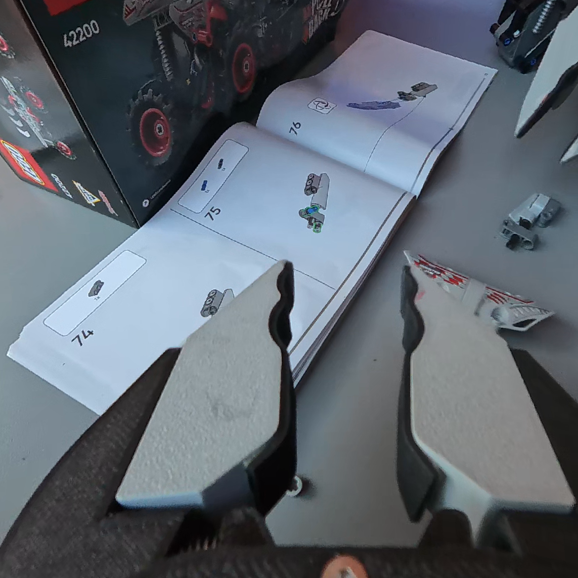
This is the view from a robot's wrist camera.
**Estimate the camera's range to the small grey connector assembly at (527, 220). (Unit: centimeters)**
23.2

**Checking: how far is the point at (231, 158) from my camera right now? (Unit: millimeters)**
260

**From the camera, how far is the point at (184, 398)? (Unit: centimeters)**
8.4

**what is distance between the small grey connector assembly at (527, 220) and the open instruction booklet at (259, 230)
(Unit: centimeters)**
16.5

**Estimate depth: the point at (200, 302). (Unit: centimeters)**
21.2

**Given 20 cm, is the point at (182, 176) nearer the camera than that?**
No.

